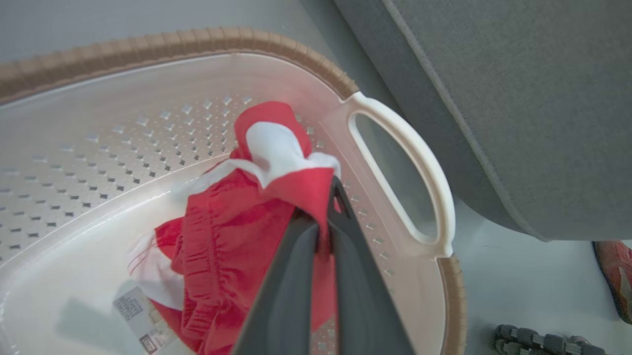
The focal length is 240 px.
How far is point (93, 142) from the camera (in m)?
0.12
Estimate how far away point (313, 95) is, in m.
0.15
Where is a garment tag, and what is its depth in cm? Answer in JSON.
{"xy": [150, 328], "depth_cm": 19.5}
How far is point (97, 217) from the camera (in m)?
0.18
